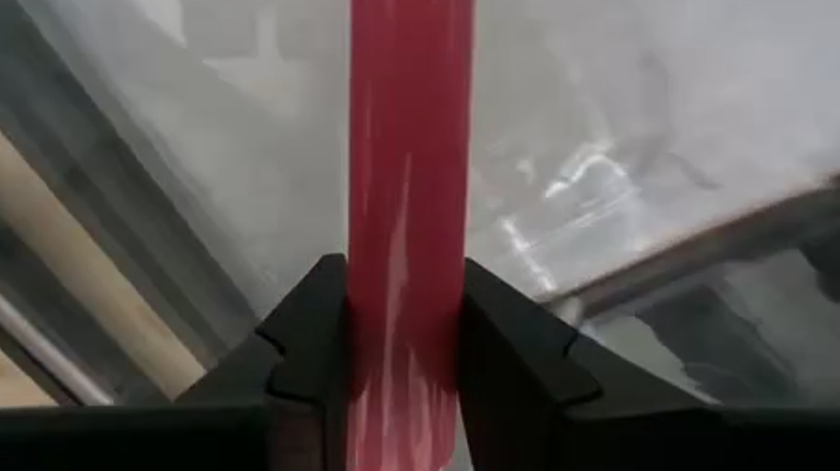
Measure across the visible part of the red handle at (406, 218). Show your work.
Physical size: about 1.5 cm
Edge pixels: (351, 218), (464, 220)
Size in pixels = sqrt((464 - 351)^2 + (220 - 218)^2) = 113 px
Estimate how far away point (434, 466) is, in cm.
9.3
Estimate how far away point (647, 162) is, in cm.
22.3
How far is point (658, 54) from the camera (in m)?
0.20
